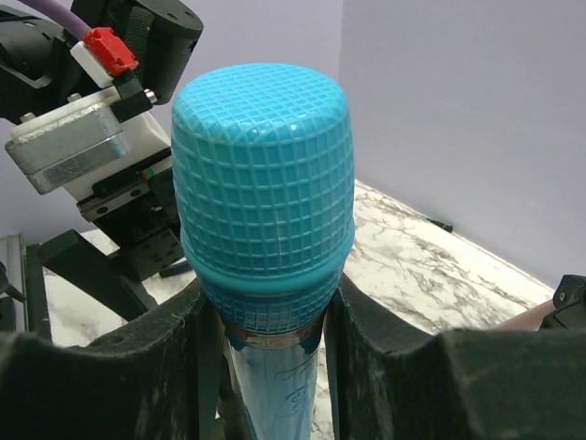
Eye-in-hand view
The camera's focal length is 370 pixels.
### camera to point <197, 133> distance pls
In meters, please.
0.069 meters

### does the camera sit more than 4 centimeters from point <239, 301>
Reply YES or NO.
YES

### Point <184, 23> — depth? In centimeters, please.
22.3 centimeters

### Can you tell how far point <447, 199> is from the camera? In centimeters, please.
76.9 centimeters

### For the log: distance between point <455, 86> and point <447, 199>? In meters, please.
0.223 meters

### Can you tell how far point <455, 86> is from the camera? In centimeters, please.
68.8 centimeters

